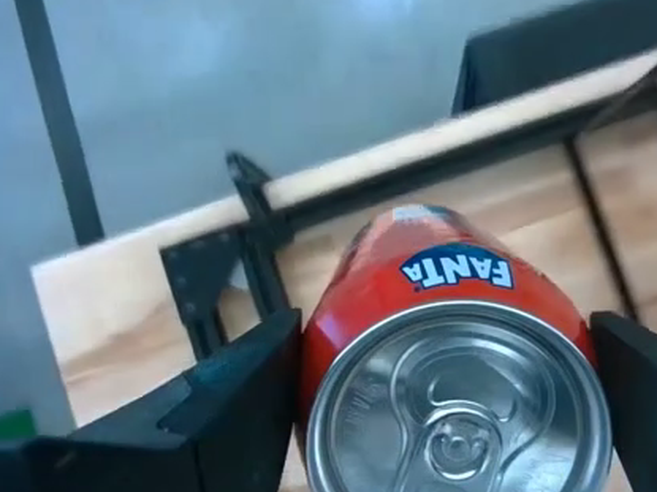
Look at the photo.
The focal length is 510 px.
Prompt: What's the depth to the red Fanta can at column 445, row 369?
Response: Roughly 3.4 inches.

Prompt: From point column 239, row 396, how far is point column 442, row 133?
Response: approx 13.2 inches

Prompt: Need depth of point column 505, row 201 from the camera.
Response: I'd say 14.7 inches.

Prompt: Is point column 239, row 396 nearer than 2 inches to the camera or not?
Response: No

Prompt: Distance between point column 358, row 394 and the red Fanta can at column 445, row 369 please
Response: Roughly 0.6 inches in a straight line.

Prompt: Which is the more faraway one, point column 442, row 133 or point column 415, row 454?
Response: I think point column 442, row 133.

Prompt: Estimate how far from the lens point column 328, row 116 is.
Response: 49.1 inches or so.

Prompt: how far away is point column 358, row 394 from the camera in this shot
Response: Approximately 3.5 inches.

